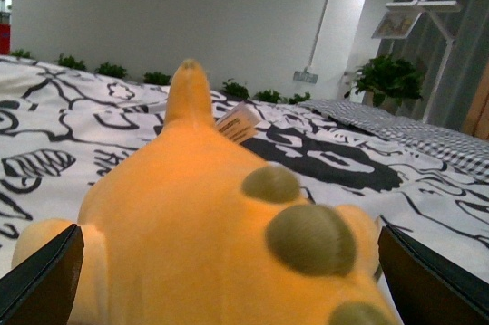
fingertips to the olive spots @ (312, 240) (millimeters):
25
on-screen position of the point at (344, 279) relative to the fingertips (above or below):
below
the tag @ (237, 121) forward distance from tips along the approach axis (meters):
0.161
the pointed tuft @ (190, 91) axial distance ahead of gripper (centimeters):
15.2
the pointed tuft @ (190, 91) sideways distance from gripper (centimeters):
left: 1.4
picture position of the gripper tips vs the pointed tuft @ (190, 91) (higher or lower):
lower
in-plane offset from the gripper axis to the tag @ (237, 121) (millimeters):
right: 19, down: 38
